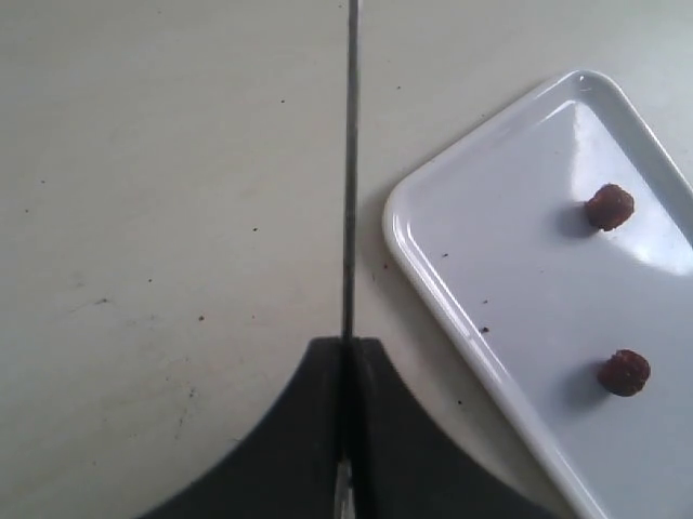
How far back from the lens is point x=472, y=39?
~13.2 in
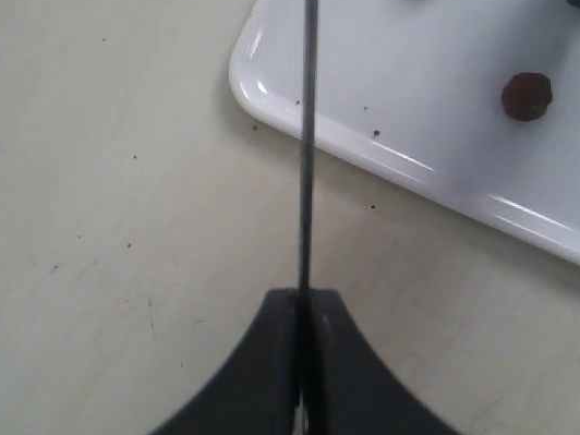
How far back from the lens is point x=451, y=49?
~11.7 in
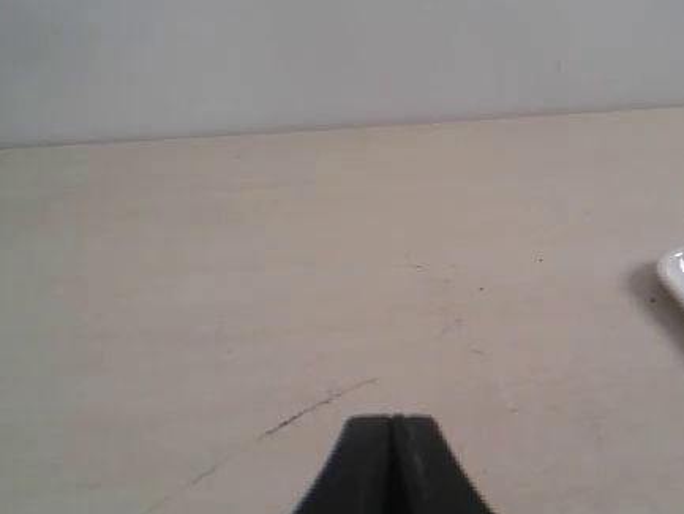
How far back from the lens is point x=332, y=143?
~25.9 in
